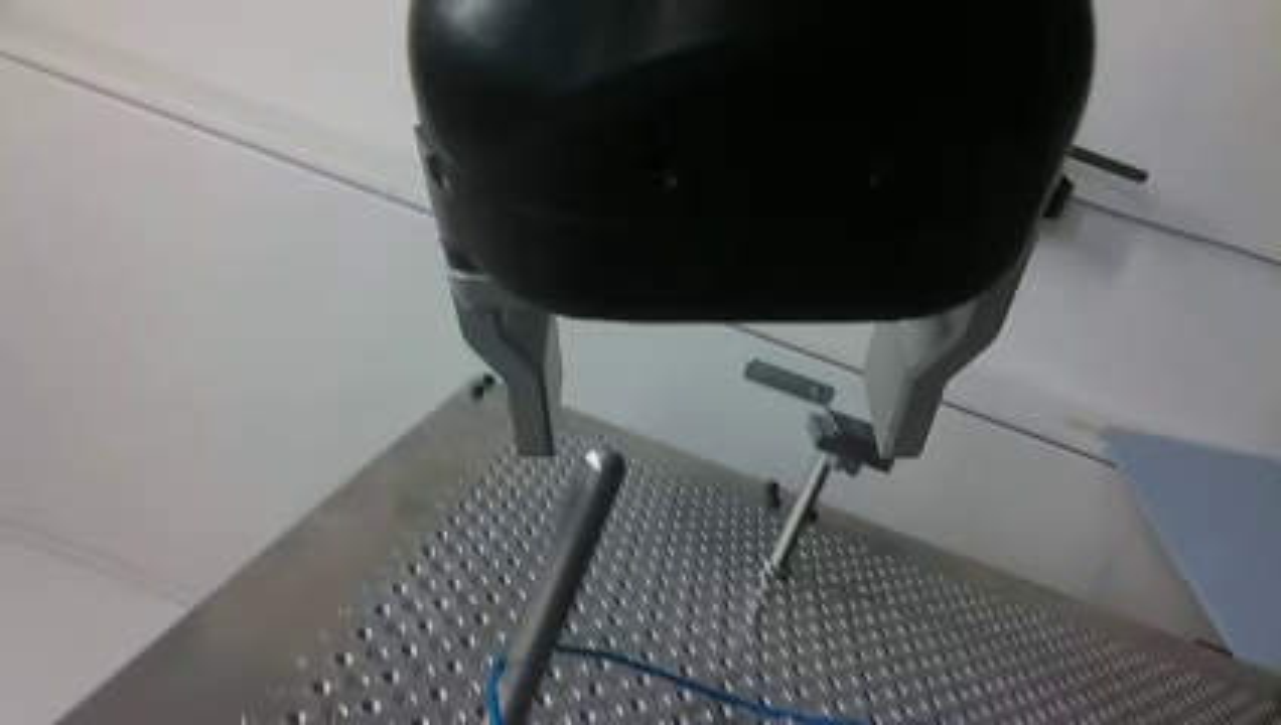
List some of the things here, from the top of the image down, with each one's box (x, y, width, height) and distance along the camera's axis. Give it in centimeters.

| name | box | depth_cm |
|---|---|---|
| metal clamp stand | [764, 411, 130, 166] | 50.8 |
| blue panel | [1106, 432, 175, 239] | 102.9 |
| gray metal rod | [499, 450, 126, 275] | 23.1 |
| gray metal rod | [767, 453, 64, 124] | 55.8 |

